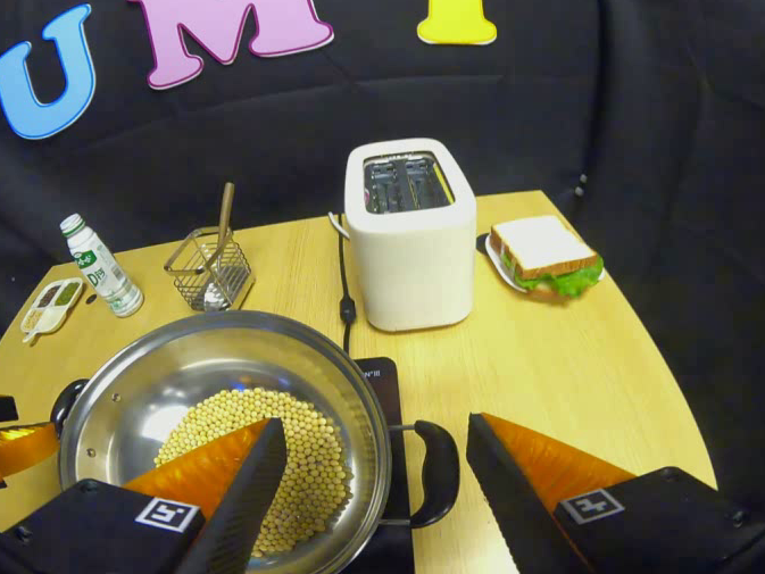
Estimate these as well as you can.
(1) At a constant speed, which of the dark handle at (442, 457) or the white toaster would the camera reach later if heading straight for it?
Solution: the white toaster
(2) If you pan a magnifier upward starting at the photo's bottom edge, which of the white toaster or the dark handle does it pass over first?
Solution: the dark handle
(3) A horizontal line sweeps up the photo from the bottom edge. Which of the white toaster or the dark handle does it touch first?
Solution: the dark handle
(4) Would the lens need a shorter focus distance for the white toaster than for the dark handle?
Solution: no
